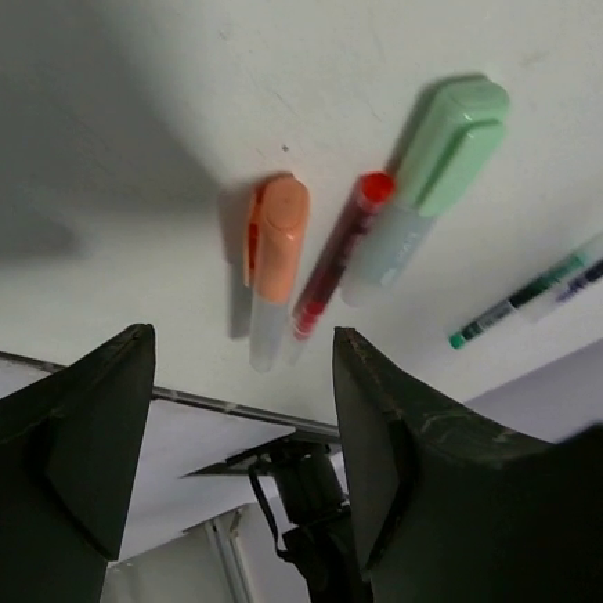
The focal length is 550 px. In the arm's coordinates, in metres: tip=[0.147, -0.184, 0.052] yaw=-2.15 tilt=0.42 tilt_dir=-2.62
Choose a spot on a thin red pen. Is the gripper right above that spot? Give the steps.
Thin red pen: at (374, 188)
Where the gripper would land: (192, 217)
Error right in the image ≈ 0.061 m
Error up in the image ≈ -0.007 m (measured parallel to the ground, though from here the point appears above the landing spot)
Image right, in the arm's axes = (cos(yaw), sin(yaw)) = (cos(-2.15), sin(-2.15)) = (-0.547, -0.837)
Image up, in the arm's axes = (-sin(yaw), cos(yaw)) = (0.837, -0.547)
Move = error right × image right + error up × image up = 0.061 × (-0.547, -0.837) + (-0.007) × (0.837, -0.547) = (-0.039, -0.047) m
Goal = tip + move = (0.147, -0.184) + (-0.039, -0.047) = (0.108, -0.231) m
Length of the move = √((-0.039)² + (-0.047)²) = 0.061 m
Lined up (within 0.02 m)? 0.061 ≥ 0.02, so no
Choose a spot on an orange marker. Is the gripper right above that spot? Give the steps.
Orange marker: at (278, 209)
Where the gripper would land: (192, 217)
Error right in the image ≈ 0.023 m
Error up in the image ≈ 0.009 m
Image right, in the arm's axes = (cos(yaw), sin(yaw)) = (cos(-2.15), sin(-2.15)) = (-0.547, -0.837)
Image up, in the arm's axes = (-sin(yaw), cos(yaw)) = (0.837, -0.547)
Move = error right × image right + error up × image up = 0.023 × (-0.547, -0.837) + 0.009 × (0.837, -0.547) = (-0.005, -0.024) m
Goal = tip + move = (0.147, -0.184) + (-0.005, -0.024) = (0.142, -0.208) m
Length of the move = √((-0.005)² + (-0.024)²) = 0.025 m
Lined up (within 0.02 m)? 0.025 ≥ 0.02, so no
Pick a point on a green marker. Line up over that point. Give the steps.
Green marker: at (595, 249)
Where the gripper would land: (192, 217)
Error right in the image ≈ 0.240 m
Error up in the image ≈ -0.146 m
Image right, in the arm's axes = (cos(yaw), sin(yaw)) = (cos(-2.15), sin(-2.15)) = (-0.547, -0.837)
Image up, in the arm's axes = (-sin(yaw), cos(yaw)) = (0.837, -0.547)
Move = error right × image right + error up × image up = 0.240 × (-0.547, -0.837) + (-0.146) × (0.837, -0.547) = (-0.253, -0.121) m
Goal = tip + move = (0.147, -0.184) + (-0.253, -0.121) = (-0.106, -0.305) m
Length of the move = √((-0.253)² + (-0.121)²) = 0.280 m
Lined up to begin with (within 0.02 m)? 0.280 ≥ 0.02, so no
